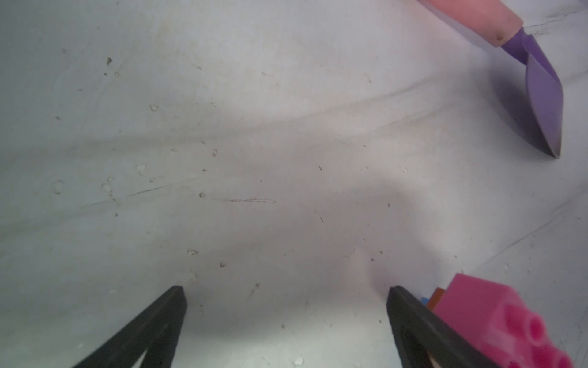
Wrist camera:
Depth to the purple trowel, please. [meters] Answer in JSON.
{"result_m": 0.142}
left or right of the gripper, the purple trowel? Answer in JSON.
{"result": "right"}
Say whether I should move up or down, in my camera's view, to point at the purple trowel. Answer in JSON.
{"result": "up"}
